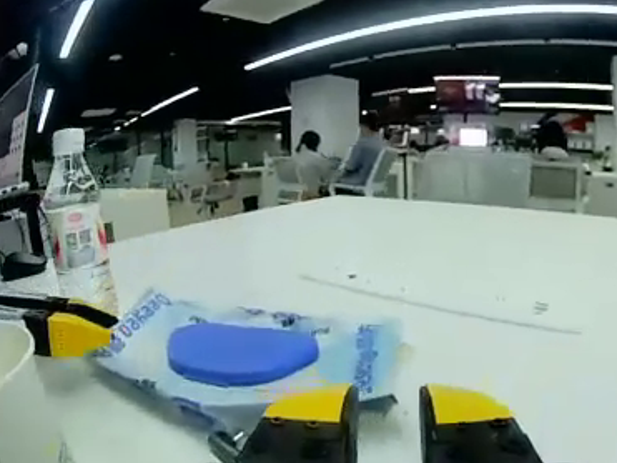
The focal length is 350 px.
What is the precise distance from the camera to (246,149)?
17.070 feet

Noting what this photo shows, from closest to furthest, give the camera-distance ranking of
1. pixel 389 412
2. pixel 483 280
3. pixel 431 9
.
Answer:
pixel 389 412 → pixel 483 280 → pixel 431 9

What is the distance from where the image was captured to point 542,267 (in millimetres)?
359

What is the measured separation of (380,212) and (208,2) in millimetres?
3231

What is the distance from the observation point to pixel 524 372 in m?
0.182

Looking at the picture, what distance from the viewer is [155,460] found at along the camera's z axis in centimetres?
14.2

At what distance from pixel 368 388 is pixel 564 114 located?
545.0 centimetres

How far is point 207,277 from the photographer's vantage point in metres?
0.426

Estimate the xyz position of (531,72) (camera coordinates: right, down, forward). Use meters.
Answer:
(3.099, -2.349, 3.962)

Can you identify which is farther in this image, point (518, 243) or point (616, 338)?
point (518, 243)

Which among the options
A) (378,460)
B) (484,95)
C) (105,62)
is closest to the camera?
(378,460)

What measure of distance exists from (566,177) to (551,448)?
2314mm

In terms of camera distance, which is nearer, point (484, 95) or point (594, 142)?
point (484, 95)

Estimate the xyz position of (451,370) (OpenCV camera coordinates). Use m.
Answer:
(0.089, 0.091, 0.201)

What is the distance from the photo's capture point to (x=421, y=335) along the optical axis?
25.2 centimetres

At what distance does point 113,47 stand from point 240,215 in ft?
14.932

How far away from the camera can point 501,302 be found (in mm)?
287

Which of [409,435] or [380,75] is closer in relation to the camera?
[409,435]

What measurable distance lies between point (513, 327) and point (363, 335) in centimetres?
12.5

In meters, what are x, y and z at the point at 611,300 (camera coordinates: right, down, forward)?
(0.288, 0.070, 0.244)

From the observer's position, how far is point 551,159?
1.891 meters

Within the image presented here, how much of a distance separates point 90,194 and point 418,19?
426.5cm

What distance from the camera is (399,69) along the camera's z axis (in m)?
4.764
